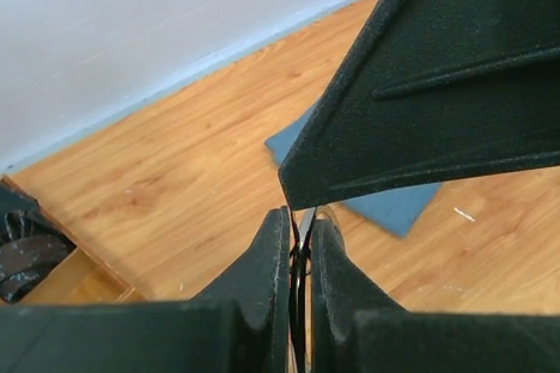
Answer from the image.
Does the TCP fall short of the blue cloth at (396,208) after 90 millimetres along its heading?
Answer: Yes
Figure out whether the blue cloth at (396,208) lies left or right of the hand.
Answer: Right
